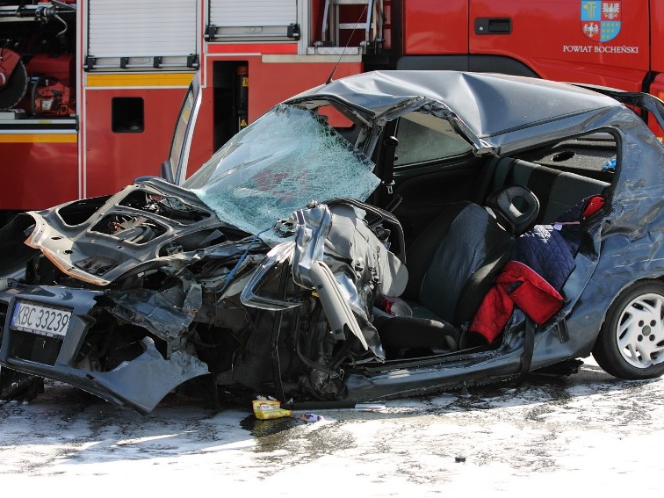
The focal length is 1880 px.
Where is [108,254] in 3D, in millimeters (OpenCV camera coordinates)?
(-984, 23, 8274)

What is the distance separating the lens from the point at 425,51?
16.5m

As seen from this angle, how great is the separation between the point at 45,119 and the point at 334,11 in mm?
3346

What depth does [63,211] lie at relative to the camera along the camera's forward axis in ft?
30.0

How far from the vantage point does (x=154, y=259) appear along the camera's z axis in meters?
8.13

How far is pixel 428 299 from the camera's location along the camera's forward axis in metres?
10.3

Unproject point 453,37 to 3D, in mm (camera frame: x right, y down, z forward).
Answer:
(1067, -1857, 16474)

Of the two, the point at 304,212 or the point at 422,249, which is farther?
the point at 422,249

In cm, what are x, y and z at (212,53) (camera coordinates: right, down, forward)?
(-113, -185, 1771)

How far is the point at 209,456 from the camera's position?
7624mm

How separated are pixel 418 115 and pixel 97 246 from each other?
2570 millimetres

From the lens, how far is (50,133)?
61.5ft

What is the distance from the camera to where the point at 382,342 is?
9.39 meters

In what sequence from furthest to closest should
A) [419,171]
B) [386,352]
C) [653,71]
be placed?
[653,71], [419,171], [386,352]

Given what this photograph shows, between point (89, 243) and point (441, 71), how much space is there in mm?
2558

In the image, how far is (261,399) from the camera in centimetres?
873

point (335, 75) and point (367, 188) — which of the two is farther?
point (335, 75)

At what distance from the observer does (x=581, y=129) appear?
32.0ft

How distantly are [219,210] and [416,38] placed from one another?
7868 millimetres

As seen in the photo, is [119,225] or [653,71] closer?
[119,225]

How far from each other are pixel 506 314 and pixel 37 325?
97.7 inches

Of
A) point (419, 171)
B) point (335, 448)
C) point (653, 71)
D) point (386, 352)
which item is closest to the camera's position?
point (335, 448)

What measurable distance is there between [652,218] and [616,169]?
0.33m
